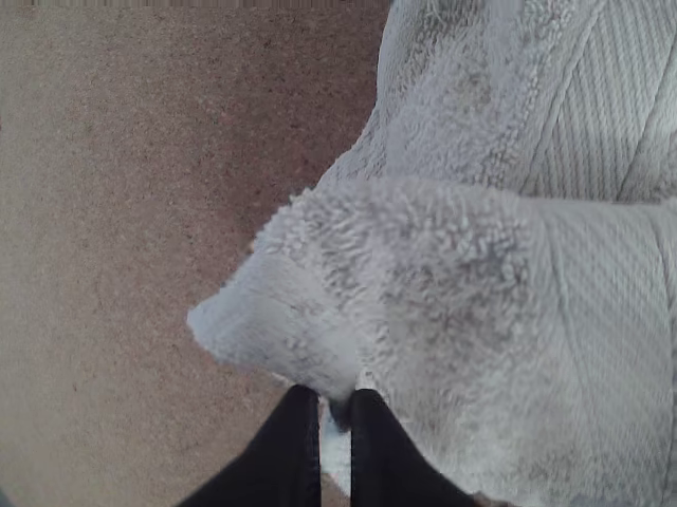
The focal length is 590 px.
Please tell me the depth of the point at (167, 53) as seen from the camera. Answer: 0.183 meters
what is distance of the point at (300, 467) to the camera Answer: 0.067 meters
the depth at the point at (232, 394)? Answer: 0.183 meters
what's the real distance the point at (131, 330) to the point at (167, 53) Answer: 0.103 meters
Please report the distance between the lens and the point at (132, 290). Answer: 0.202 meters
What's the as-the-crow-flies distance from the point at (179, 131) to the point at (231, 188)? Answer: 0.031 meters
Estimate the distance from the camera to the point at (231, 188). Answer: 0.174 meters
